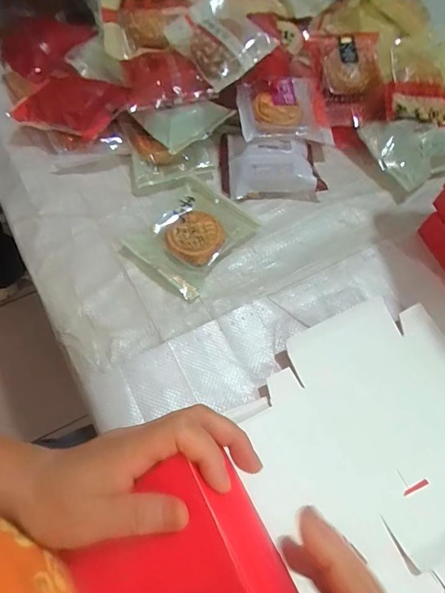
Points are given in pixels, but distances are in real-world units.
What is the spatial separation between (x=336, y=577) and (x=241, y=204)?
1.358 ft

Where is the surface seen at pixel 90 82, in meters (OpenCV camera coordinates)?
(-0.174, -0.282, 0.535)

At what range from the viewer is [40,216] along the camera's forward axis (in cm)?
51.1

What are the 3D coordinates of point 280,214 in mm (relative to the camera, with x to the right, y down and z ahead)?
(73, -104, 512)

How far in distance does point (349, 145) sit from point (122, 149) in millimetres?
307

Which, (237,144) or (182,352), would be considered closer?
(182,352)

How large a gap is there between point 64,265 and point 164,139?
20.0 centimetres

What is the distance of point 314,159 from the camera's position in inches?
21.81

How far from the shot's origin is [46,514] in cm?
23.1

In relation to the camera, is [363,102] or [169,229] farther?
[363,102]

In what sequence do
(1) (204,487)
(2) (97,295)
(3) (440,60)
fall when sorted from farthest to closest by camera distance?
(3) (440,60), (2) (97,295), (1) (204,487)

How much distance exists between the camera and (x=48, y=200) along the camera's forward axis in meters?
0.52

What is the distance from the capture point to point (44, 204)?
52.2 centimetres

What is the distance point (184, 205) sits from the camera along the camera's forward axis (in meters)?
0.48

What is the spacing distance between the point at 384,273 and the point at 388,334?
0.288 feet

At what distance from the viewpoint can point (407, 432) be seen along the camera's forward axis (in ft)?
1.29

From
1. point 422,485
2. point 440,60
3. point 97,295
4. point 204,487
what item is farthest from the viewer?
point 440,60

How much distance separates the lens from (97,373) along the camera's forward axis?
421mm

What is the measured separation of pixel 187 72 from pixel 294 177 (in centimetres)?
18.0

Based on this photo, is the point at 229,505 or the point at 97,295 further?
the point at 97,295

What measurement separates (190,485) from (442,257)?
40.6cm

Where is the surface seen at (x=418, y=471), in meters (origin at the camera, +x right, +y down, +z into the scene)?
(0.186, 0.166, 0.378)

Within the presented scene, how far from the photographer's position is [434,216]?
1.569 feet
